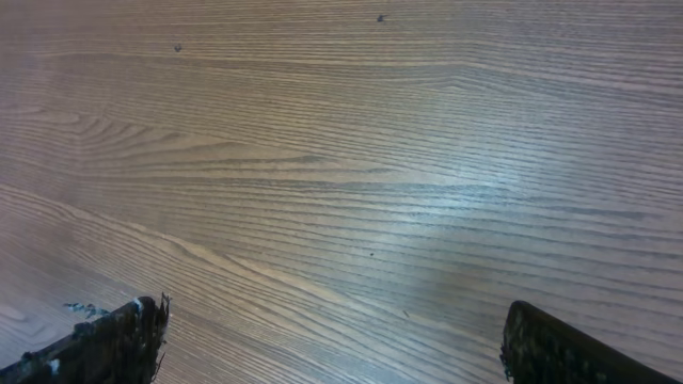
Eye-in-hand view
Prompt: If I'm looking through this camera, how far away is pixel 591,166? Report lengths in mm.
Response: I'd estimate 263 millimeters.

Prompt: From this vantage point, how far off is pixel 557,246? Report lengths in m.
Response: Approximately 0.266 meters.

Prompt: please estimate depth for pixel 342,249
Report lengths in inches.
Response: 12.8 inches, roughly.

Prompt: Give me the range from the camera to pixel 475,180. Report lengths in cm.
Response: 29.1 centimeters or so.

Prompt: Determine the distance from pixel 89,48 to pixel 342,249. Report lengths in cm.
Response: About 46.5 centimeters.

